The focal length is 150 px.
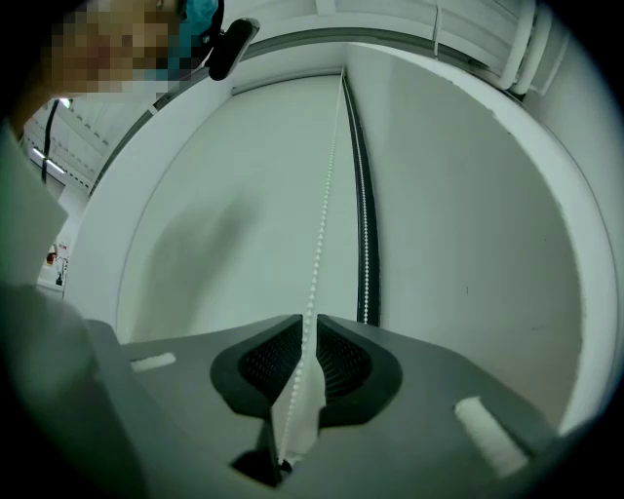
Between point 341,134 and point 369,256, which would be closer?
point 369,256

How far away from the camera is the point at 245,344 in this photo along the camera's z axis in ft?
0.203

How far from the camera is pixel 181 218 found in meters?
0.303

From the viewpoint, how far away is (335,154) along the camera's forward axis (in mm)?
305

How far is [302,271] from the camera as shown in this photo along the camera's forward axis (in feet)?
0.746

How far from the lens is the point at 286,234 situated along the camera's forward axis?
0.823 ft

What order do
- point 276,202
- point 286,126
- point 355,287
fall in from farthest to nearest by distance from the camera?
1. point 286,126
2. point 276,202
3. point 355,287

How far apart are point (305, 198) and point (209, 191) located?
26.0 centimetres

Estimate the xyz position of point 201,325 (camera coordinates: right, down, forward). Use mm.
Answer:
(-206, 145, 213)

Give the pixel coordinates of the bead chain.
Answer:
(325, 195)

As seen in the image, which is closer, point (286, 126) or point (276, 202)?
point (276, 202)

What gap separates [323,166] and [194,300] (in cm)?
37.9

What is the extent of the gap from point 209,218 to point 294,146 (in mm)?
270

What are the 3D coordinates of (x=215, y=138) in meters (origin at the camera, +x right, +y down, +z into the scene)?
(-0.366, -0.401, 0.418)

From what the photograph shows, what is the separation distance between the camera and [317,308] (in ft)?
0.674

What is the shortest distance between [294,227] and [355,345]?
21.1 centimetres

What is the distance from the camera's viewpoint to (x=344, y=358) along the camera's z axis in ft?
0.234

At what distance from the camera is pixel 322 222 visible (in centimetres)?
24.7
